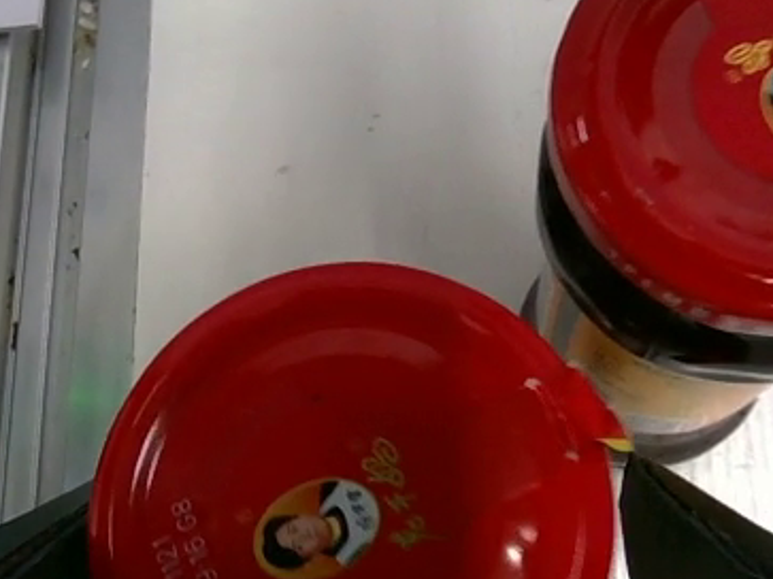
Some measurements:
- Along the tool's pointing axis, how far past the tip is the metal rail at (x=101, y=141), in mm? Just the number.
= 166
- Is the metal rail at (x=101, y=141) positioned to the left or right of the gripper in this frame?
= left
